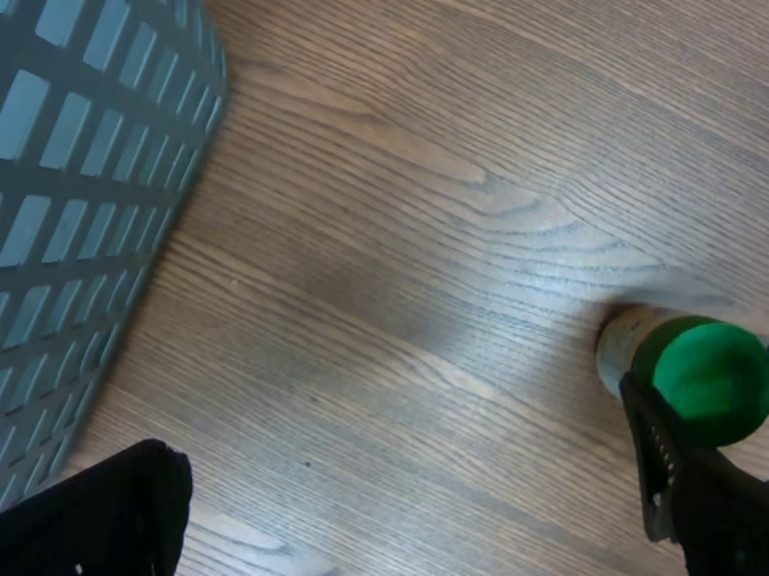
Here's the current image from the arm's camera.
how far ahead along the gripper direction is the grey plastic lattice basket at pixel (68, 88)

0.106 metres

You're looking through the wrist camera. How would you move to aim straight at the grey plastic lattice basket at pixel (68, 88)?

left by 0.114 metres, then up by 0.057 metres

